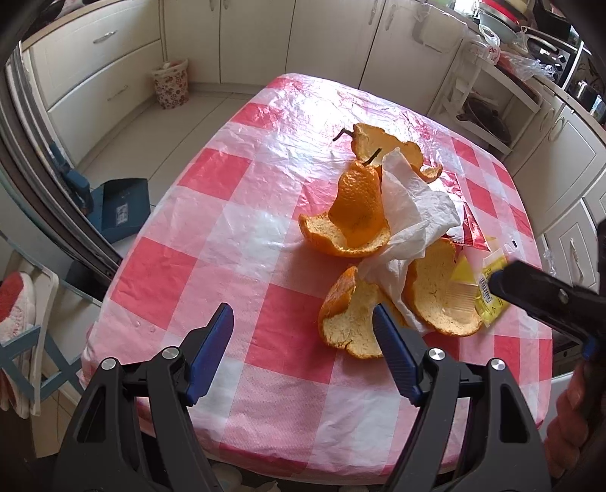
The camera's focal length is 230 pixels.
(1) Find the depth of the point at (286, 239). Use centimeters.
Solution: Somewhere near 18 cm.
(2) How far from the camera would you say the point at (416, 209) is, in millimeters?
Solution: I'd say 144 mm.
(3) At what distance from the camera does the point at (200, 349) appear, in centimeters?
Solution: 8 cm, roughly.
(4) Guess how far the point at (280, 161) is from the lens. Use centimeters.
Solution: About 22 cm.
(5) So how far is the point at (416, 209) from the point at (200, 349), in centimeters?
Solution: Around 15 cm, point to point.
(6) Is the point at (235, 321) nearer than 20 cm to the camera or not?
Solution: Yes.
